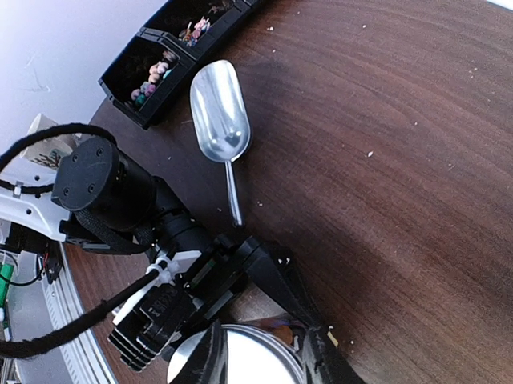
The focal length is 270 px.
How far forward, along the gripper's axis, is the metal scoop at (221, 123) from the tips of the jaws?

8.5 inches.

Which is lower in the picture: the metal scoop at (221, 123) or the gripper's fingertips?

The gripper's fingertips.

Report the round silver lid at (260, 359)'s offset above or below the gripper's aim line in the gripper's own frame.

Down 1.4 inches.

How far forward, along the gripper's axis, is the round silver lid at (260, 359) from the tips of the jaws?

0.4 inches.

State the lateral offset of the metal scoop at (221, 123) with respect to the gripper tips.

Left 1.7 inches.

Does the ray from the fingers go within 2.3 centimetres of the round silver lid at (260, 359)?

No.

